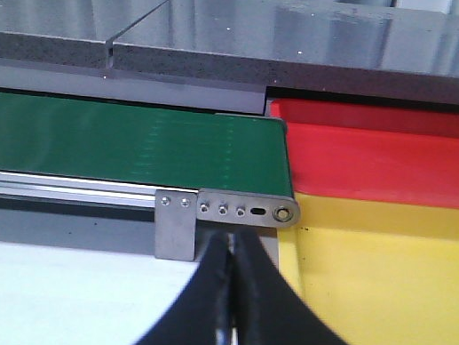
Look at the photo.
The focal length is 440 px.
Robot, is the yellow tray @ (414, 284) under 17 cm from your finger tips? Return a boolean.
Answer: false
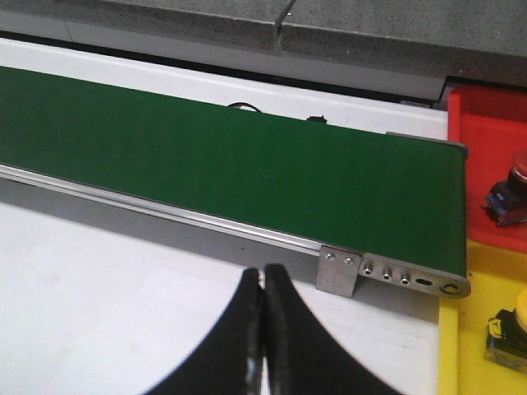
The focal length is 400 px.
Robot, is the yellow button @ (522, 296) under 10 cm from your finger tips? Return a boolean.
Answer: false
